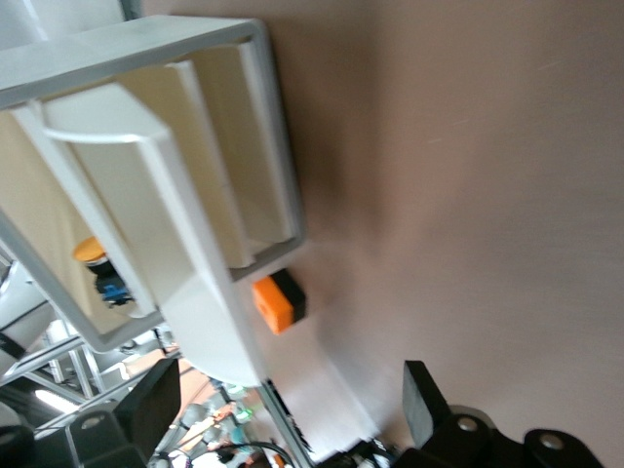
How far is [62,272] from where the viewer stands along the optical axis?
0.377m

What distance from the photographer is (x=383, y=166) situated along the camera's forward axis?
0.315 metres

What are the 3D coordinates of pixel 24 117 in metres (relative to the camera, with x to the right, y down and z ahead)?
(-0.228, -0.095, 0.295)

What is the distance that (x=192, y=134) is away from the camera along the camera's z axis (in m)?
0.382

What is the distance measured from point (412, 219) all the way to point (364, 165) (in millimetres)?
67

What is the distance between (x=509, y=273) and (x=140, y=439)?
0.231 metres

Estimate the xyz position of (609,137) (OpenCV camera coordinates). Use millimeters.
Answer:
(134, -46, 170)

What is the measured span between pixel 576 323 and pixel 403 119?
0.173 m

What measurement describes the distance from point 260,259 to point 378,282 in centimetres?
16.4

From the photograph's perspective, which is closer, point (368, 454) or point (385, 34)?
point (385, 34)

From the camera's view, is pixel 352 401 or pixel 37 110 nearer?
pixel 37 110

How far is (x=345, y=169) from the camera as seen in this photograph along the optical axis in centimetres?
36.6

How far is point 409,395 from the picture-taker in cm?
14.1

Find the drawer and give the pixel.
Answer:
(185, 253)

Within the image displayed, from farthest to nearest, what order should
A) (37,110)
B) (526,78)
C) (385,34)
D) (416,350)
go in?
(416,350), (37,110), (385,34), (526,78)

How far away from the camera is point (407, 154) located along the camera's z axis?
28.5 centimetres

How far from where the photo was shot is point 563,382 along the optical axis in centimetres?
25.2

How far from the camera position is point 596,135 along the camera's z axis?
17.4 cm
